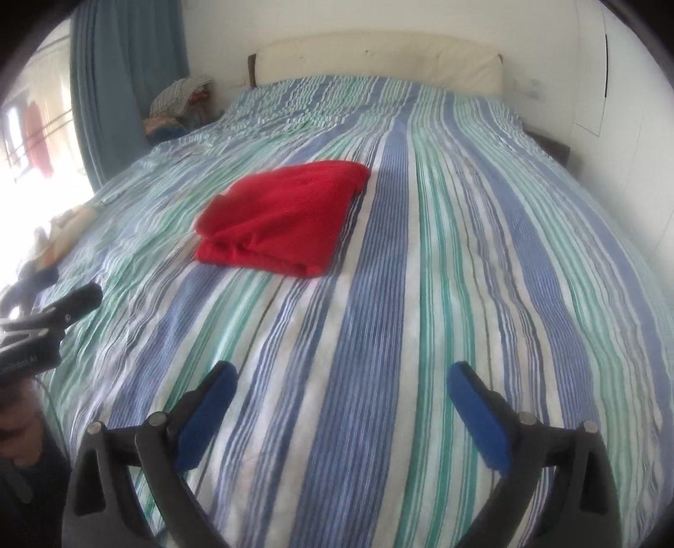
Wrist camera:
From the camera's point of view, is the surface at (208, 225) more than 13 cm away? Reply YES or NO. YES.
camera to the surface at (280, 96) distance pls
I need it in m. 1.175 m.
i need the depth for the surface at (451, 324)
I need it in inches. 8.4 in.
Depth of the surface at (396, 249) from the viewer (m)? 0.286 m.
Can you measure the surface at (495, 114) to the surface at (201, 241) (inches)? 53.3 in.
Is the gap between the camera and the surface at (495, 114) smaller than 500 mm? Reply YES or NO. NO.
